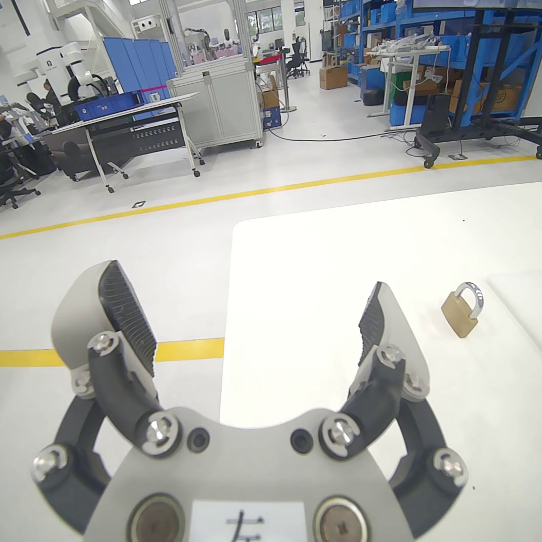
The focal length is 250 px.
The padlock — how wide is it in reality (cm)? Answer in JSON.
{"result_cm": 5.1}

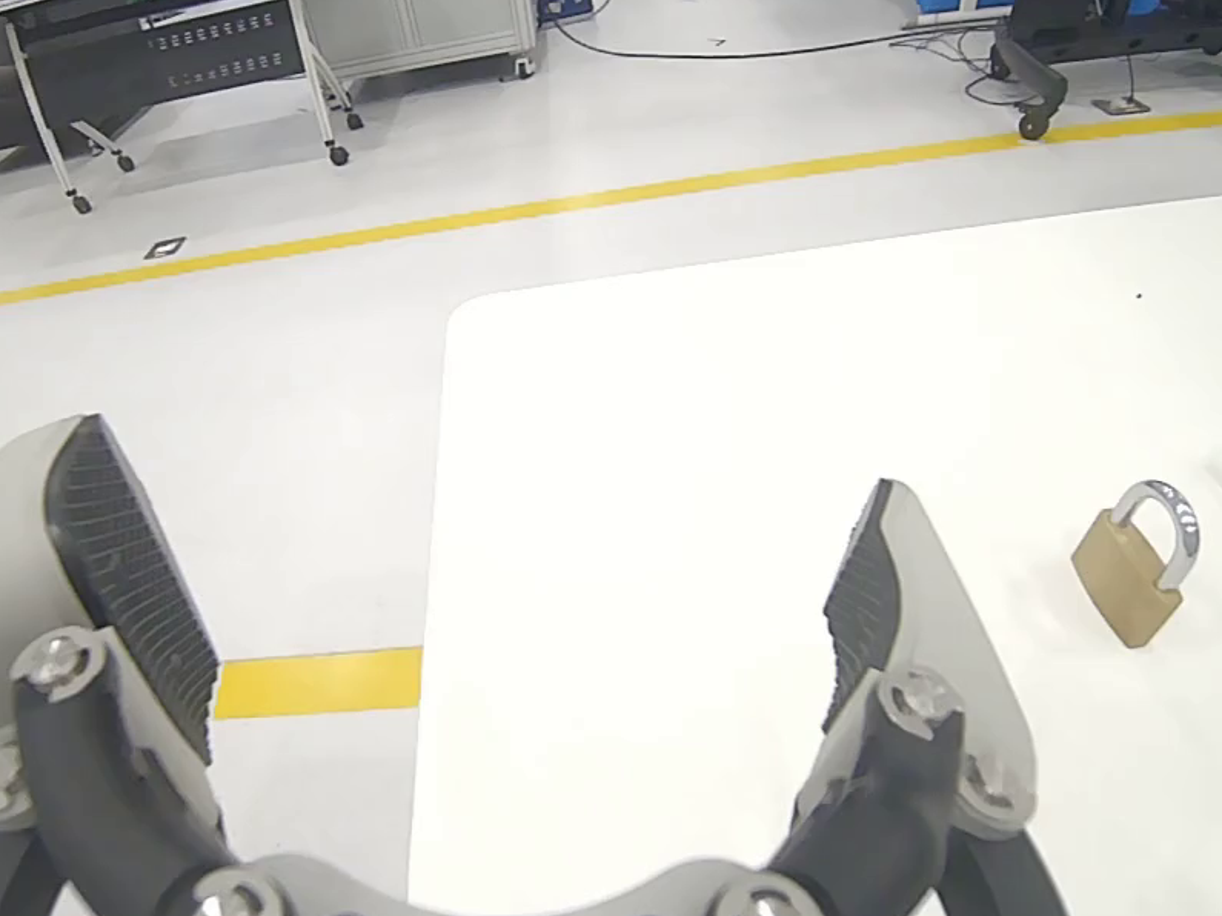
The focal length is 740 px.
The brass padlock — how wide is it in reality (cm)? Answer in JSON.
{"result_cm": 5.3}

